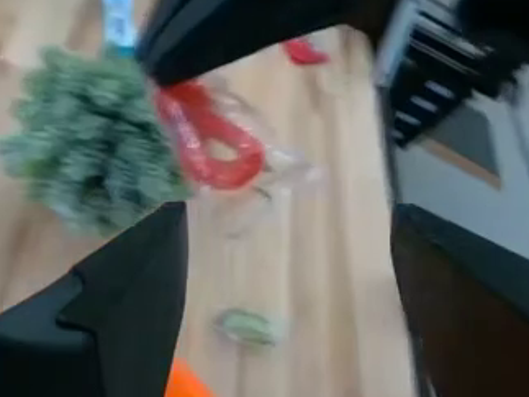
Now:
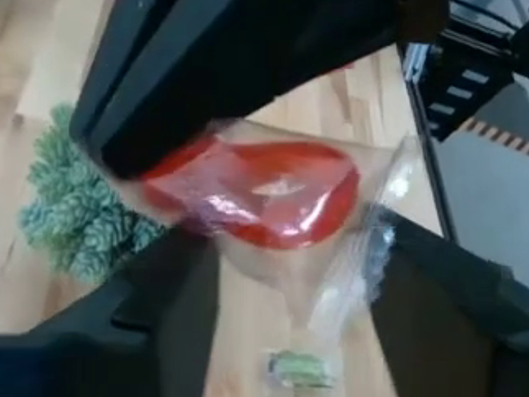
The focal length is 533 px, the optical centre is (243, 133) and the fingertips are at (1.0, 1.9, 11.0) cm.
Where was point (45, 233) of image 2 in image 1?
[22, 158]
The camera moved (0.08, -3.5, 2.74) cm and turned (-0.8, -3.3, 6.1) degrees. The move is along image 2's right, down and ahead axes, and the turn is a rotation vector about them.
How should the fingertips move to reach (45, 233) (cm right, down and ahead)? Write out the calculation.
In image 1: (22, 158)
Lens distortion: small
Corrected for the turn = (22, 158) rotated by (0.8, 3.3, -6.1) degrees = (61, 171)
Shift in y = 171 − 233 = -62 px
Pixels from centre = 171 − 133 = 38 px
Depth = (focal length × move down − pixels from centre × move ahead) ÷ shift = (533 × (-3.5) − 38 × 2.74) ÷ (-62) = (-1865.5 − 104.12) ÷ (-62) = -1969.62 ÷ (-62) = 31.8 cm
Right of the camera = (x − centre x) × depth ÷ focal length = (45 − 243) × 31.8 ÷ 533 = -11.8 cm
Down from the camera = (y − centre y) × depth ÷ focal length = (233 − 133) × 31.8 ÷ 533 = 6.0 cm
Offset = (right, down, depth) − fingertips = (-11.8, 6.0, 31.8) − (1.0, 1.9, 11.0) = (-12.8, 4.1, 20.8) cm
Between the fingers? no
